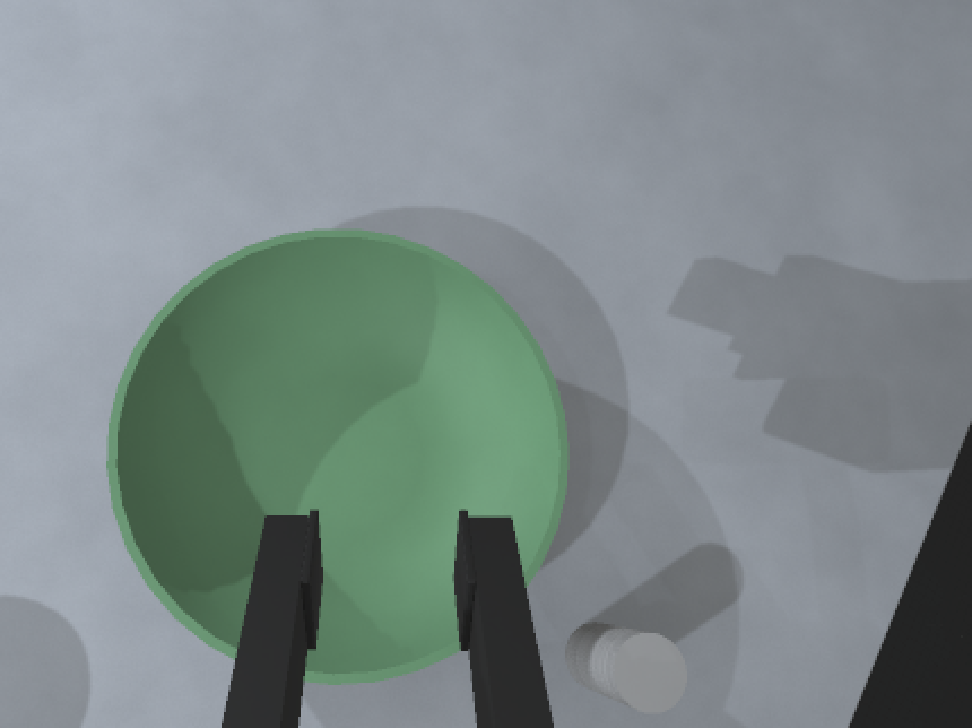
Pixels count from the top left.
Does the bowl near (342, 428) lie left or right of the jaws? left
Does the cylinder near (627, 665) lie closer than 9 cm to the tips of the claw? no
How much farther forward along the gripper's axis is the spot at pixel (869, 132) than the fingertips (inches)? 9.8 in
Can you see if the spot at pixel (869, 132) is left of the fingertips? no
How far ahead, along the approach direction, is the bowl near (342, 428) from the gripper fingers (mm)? 121 mm
